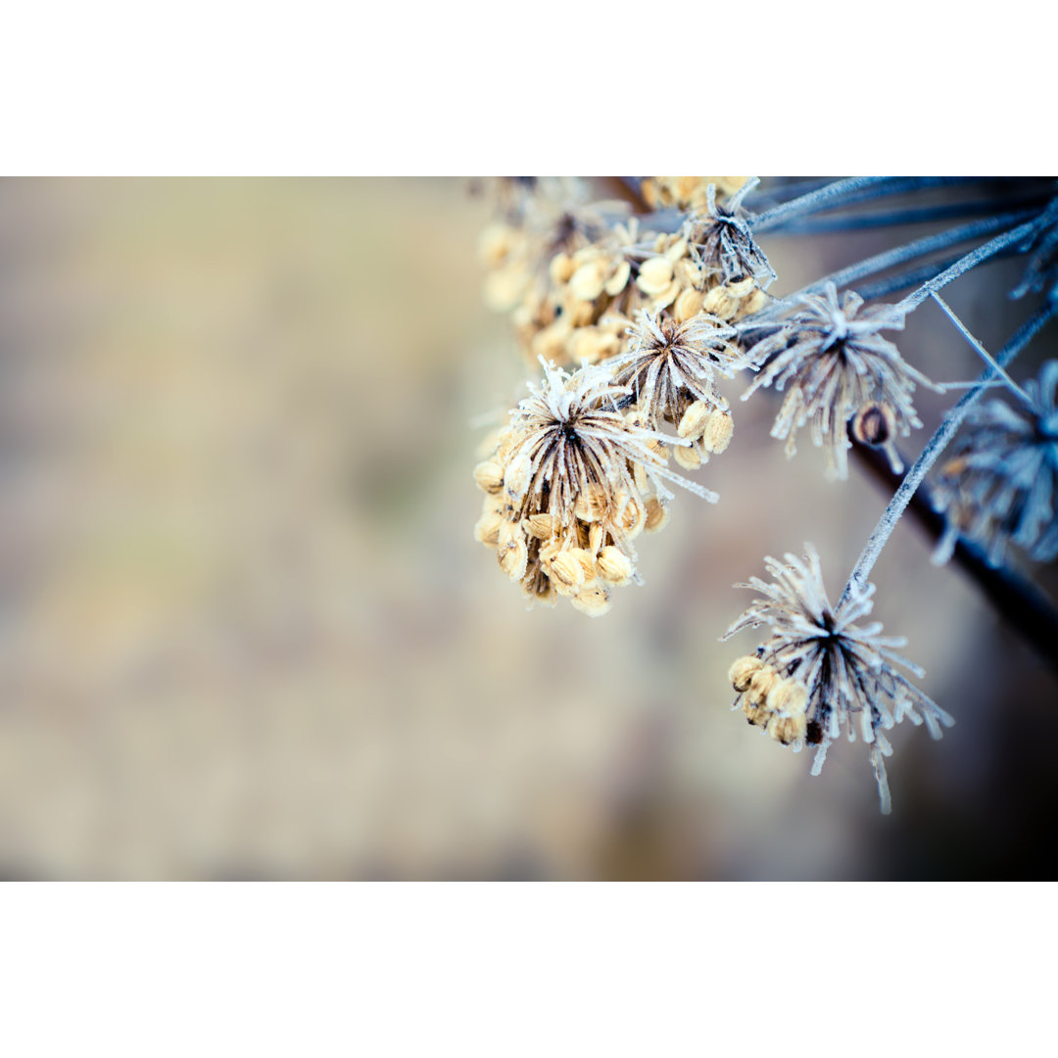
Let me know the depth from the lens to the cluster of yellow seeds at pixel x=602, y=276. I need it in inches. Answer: Approximately 4.3 in
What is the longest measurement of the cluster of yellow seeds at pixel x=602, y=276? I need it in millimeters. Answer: Approximately 27 mm
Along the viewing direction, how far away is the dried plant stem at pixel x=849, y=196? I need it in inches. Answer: Approximately 4.4 in
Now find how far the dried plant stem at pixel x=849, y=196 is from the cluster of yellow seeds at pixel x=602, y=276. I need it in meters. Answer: Approximately 0.027 m
